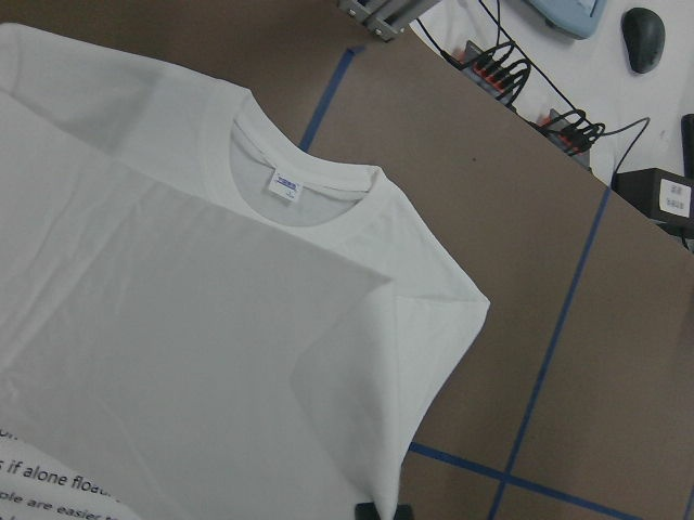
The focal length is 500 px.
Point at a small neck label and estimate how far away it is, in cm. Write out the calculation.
Position in the image: (283, 186)
Endpoints: (271, 179), (300, 194)
Apparent span = sqrt((300 - 271)**2 + (194 - 179)**2) = 33 px
Physical span ~ 2.8 cm
Depth = focal length * physical span / apparent span = 500 * 2.8 / 33 = 42.4 cm
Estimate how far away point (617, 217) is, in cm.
70.0
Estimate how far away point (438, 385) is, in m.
0.539
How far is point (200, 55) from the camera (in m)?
0.437
